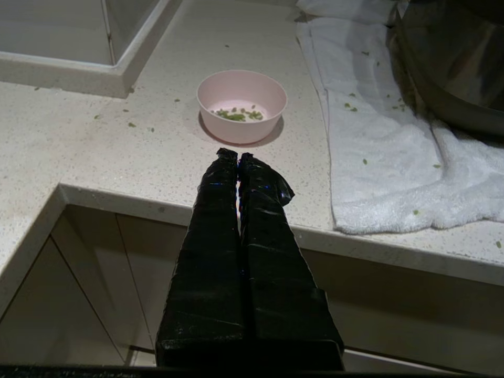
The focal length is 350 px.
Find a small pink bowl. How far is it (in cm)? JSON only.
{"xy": [234, 88], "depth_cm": 49.7}
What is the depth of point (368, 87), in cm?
54.0
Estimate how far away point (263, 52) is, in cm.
61.1
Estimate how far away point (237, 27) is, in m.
0.668
